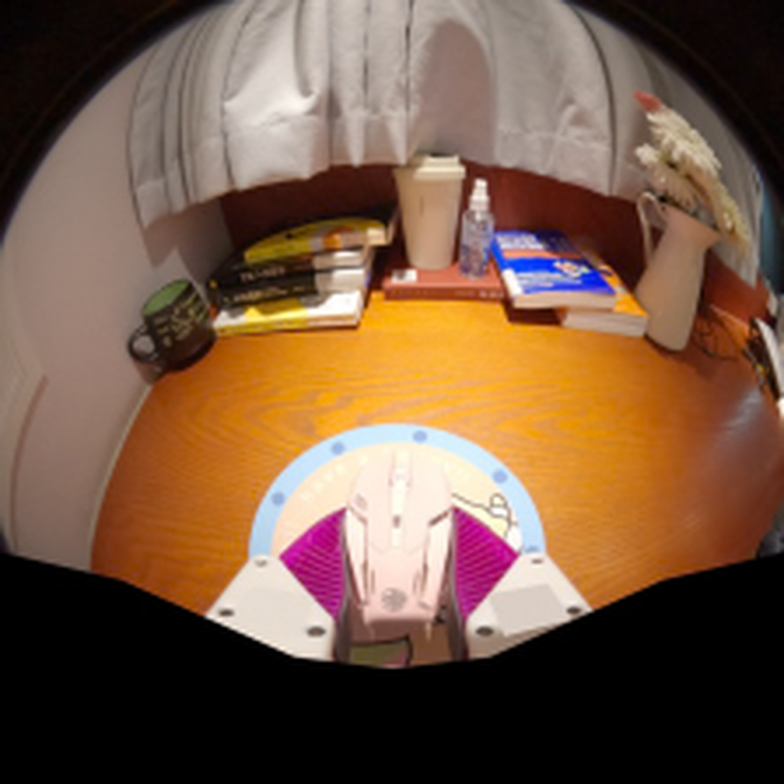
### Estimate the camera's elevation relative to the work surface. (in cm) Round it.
The camera is at 22 centimeters.

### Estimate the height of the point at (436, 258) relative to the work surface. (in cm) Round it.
It's 4 centimeters up.

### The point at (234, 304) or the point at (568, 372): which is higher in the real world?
It's the point at (234, 304).

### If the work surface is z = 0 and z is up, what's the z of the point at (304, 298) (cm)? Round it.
Its height is 3 centimeters.

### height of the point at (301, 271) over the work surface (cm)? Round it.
It's 6 centimeters up.

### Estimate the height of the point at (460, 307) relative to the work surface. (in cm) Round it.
Its height is 0 centimeters.

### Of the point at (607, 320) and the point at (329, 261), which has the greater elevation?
It's the point at (329, 261).

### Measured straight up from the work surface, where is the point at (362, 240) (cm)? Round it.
It's 9 centimeters up.

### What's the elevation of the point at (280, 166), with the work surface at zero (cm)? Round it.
It's 21 centimeters up.

